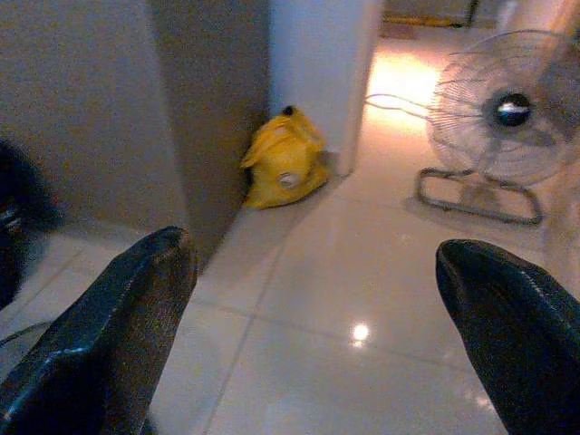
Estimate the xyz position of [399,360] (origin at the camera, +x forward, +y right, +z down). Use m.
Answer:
(0.836, 0.245, 0.329)

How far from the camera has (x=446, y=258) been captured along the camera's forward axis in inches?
3.84

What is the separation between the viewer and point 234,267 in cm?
99.2

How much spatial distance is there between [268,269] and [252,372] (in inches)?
10.78

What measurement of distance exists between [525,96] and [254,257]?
89.8cm

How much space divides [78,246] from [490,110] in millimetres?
1277

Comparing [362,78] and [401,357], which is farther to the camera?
[362,78]

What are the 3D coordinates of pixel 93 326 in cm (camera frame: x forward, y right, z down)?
(6.1, -3.3, 1.9)

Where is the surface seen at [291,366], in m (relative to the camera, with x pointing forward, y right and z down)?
(0.815, 0.001, 0.335)

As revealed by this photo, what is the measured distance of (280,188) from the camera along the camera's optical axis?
3.638 ft

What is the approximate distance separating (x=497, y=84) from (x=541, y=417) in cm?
126.8

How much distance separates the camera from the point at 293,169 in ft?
3.507

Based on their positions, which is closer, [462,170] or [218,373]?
[218,373]

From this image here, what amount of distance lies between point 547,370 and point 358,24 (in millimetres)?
1118

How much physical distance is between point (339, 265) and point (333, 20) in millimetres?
685

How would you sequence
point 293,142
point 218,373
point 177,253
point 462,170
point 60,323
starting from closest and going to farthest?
point 60,323
point 177,253
point 218,373
point 293,142
point 462,170

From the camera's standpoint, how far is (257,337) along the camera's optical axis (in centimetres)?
85.8

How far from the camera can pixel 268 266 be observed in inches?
39.32

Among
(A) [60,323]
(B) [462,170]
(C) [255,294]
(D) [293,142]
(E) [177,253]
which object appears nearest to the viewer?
(A) [60,323]

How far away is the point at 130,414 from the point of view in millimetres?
69

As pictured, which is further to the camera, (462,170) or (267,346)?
(462,170)

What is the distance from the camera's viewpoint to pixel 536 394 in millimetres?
67

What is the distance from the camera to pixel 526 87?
42.32 inches
